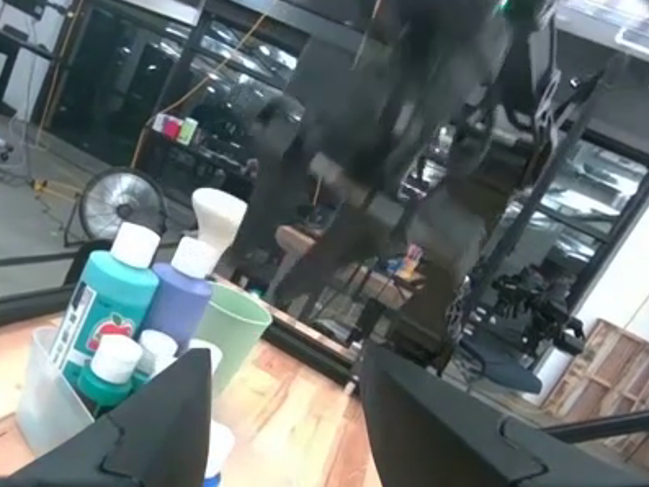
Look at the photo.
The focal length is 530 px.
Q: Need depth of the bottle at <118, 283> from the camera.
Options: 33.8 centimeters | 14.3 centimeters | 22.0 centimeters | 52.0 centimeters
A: 33.8 centimeters
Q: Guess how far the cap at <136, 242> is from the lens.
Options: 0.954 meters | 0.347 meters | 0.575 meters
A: 0.347 meters
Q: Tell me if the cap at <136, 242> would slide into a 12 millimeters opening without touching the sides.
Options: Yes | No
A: No
